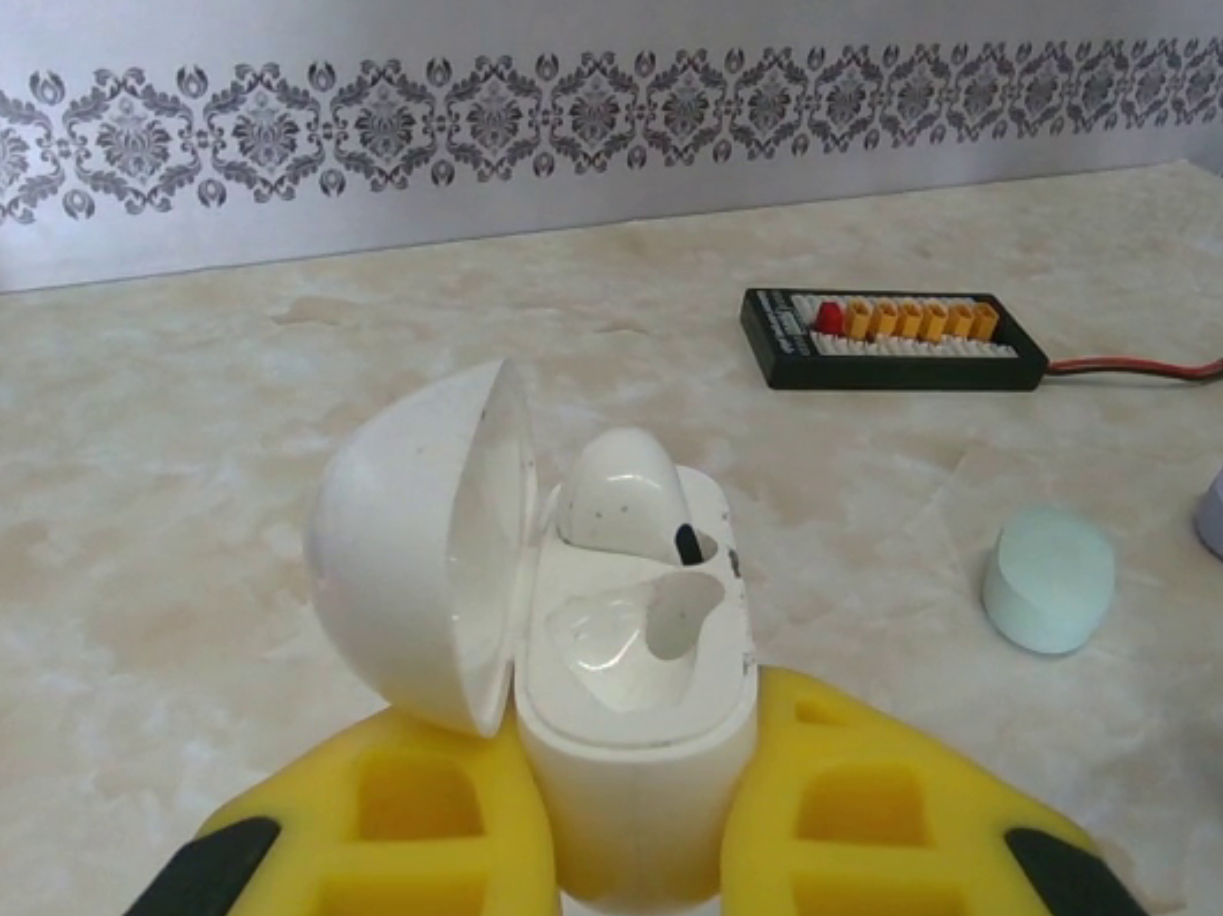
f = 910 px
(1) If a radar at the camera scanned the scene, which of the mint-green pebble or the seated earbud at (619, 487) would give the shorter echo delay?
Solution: the seated earbud
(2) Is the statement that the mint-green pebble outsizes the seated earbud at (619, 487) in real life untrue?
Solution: no
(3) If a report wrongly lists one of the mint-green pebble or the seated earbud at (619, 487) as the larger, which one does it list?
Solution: the seated earbud
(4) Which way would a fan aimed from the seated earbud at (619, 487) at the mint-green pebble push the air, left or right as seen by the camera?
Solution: right
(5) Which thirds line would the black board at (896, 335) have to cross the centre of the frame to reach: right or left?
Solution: left
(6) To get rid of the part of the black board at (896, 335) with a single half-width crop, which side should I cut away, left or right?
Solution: right
